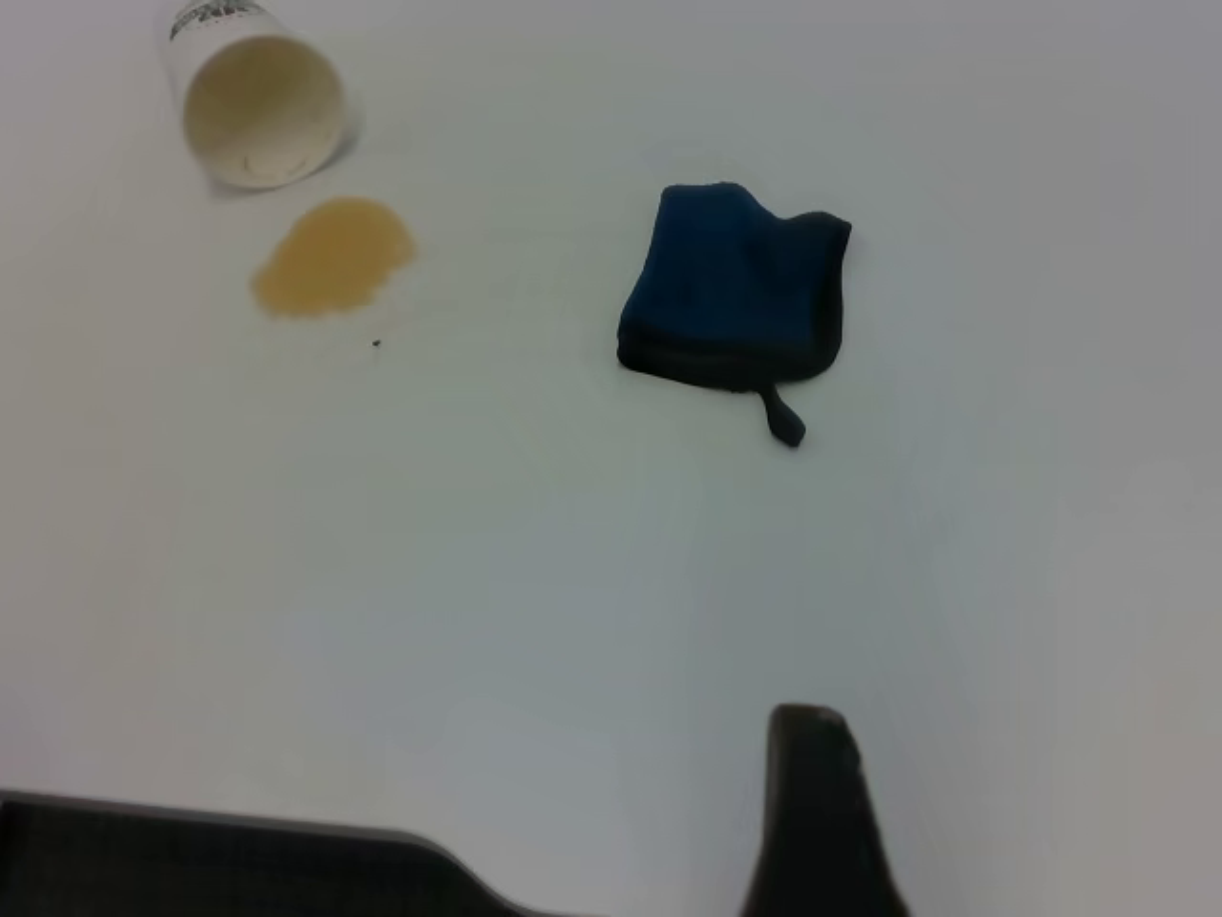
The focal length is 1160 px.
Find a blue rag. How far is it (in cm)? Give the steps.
Pixel: (736, 306)
Edges: (642, 273), (841, 340)
Span in the image = √((841 − 642)² + (340 − 273)²) = 210 px
True span ≈ 10.6 cm
Distance from the camera = focal length × true span / span in the image = 1160 × 10.6 / 210 = 58.6 cm
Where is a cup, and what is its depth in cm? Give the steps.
Pixel: (256, 94)
Edges: (178, 107), (331, 65)
Span in the image = √((331 − 178)² + (107 − 65)²) = 159 px
True span ≈ 8.3 cm
Distance from the camera = focal length × true span / span in the image = 1160 × 8.3 / 159 = 60.6 cm
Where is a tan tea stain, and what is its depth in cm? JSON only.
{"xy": [350, 243], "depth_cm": 62.5}
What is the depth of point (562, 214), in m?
0.634
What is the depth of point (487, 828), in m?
0.462
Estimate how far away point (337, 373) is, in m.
0.580
